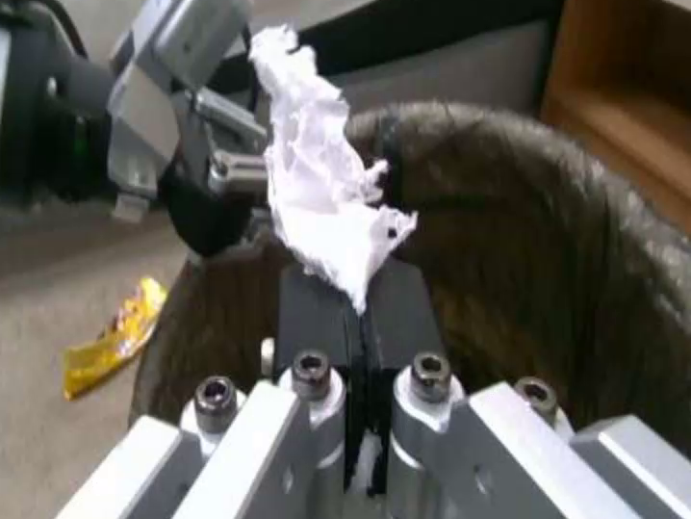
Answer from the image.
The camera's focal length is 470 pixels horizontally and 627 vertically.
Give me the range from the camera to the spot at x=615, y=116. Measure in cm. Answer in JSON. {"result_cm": 107.6}
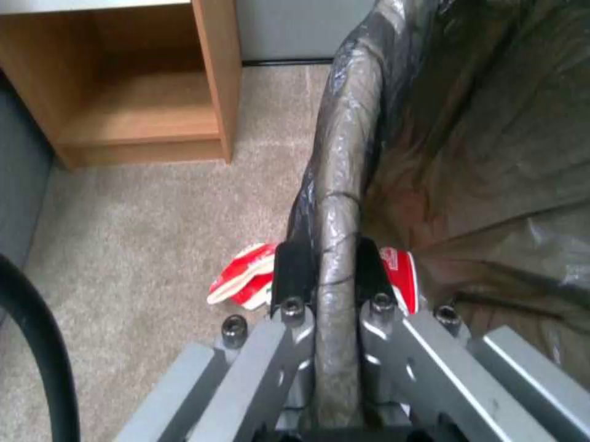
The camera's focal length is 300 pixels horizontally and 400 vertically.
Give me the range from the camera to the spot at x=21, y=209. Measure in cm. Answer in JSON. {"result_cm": 61.6}
